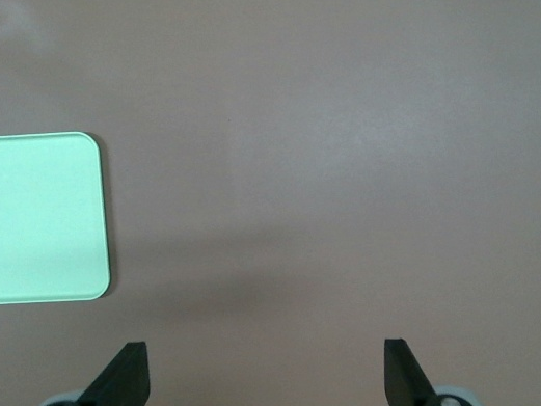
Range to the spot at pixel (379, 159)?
Seen from the camera, the spot at pixel (379, 159) lies at a depth of 61.3 cm.

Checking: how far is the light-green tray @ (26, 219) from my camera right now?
From the viewpoint of this photo, the light-green tray @ (26, 219) is 66.0 cm away.

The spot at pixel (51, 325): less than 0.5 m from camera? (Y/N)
N

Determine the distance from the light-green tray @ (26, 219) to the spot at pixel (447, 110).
The 3D distance between the light-green tray @ (26, 219) and the spot at pixel (447, 110) comes to 68.3 cm.

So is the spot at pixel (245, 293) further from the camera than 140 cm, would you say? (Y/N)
N

